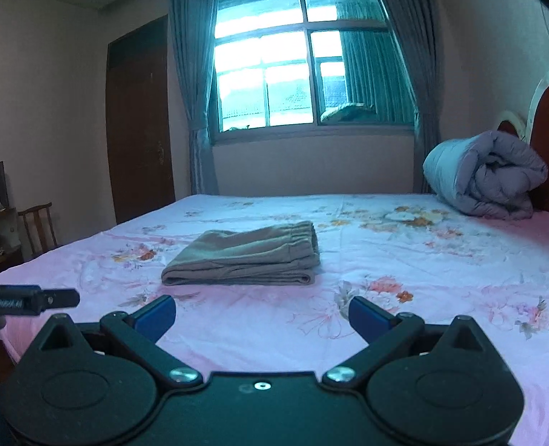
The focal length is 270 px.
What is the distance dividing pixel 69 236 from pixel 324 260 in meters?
2.414

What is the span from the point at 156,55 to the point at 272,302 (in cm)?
254.7

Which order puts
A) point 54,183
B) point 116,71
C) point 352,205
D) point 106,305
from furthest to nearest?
1. point 116,71
2. point 54,183
3. point 352,205
4. point 106,305

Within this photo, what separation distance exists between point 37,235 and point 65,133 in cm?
99.7

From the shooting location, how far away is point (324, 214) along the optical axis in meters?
0.980

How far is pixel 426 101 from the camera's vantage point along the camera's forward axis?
1527 mm

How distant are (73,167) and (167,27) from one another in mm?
1592

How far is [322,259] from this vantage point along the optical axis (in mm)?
568

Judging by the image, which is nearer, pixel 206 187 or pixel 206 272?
pixel 206 272

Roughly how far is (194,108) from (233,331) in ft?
6.319

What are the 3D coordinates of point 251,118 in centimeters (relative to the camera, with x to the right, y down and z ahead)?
(-18.1, -86.5, 208.4)

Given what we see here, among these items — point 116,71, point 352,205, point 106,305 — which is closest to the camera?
point 106,305

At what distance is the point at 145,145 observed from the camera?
7.120ft

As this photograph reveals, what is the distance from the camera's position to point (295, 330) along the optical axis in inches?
13.29

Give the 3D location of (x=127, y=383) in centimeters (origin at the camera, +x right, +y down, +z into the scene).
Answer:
(-3.4, 3.7, 4.6)

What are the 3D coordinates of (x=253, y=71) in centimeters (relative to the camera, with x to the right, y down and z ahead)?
(-16.4, -127.7, 198.4)

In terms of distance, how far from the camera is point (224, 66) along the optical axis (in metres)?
2.020

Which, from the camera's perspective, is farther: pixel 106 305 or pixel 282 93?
pixel 282 93

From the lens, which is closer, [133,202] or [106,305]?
[106,305]

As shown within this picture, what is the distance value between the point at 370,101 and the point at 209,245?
1.895 meters

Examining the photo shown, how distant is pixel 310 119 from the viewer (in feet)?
6.512

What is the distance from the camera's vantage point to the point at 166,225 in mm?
992

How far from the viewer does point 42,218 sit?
158.5 cm
